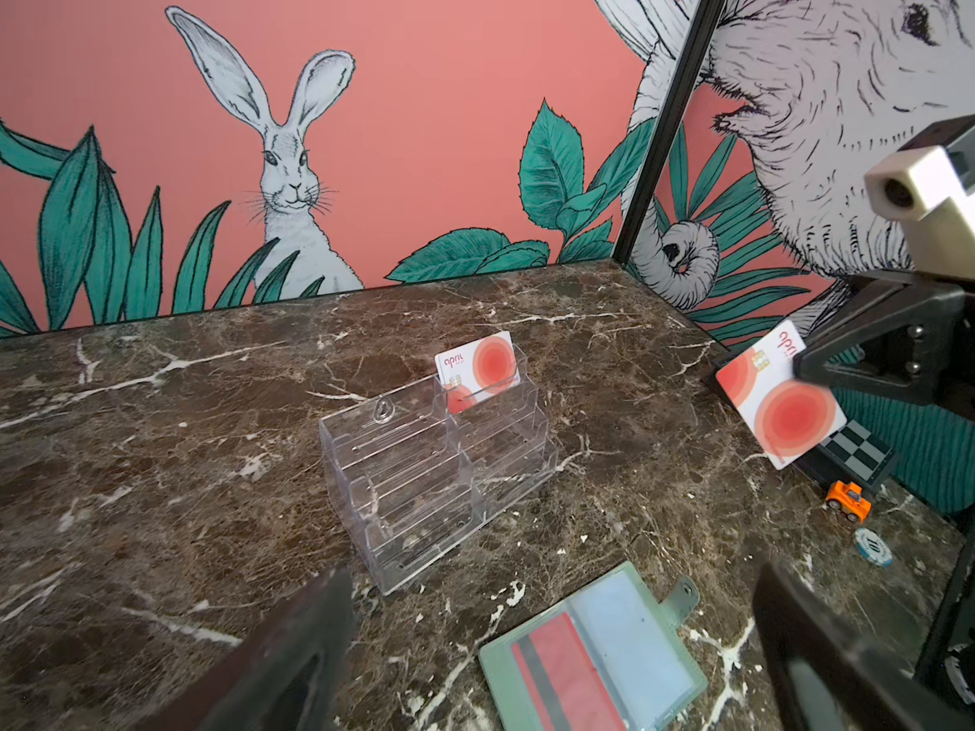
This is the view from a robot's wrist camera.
If we keep only the pixel columns to the left of the red credit card near (567, 689)'s center, is the red circle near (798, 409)'s center kept?
no
Does nudging the red circle toward the left edge of the picture mean closing in on the red credit card near (567, 689) sideways?
yes
